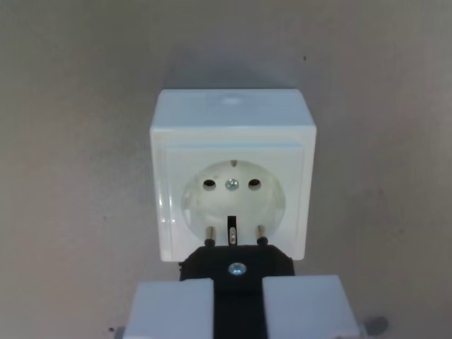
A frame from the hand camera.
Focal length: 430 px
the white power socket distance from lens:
154 mm
